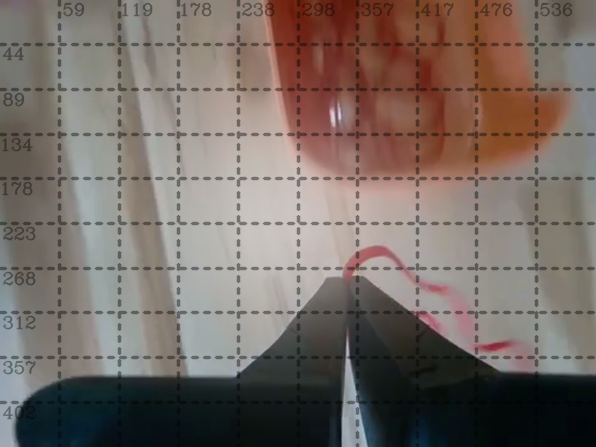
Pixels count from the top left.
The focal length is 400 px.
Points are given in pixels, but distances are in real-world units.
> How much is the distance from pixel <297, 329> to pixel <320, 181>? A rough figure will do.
14 cm
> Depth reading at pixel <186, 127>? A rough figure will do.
22 cm
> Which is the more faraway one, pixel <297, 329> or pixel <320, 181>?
pixel <320, 181>
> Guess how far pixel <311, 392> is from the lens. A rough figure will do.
3 cm
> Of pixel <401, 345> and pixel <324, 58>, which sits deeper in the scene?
pixel <324, 58>
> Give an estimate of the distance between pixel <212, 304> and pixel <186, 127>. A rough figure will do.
9 cm
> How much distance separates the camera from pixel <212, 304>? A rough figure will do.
21 cm
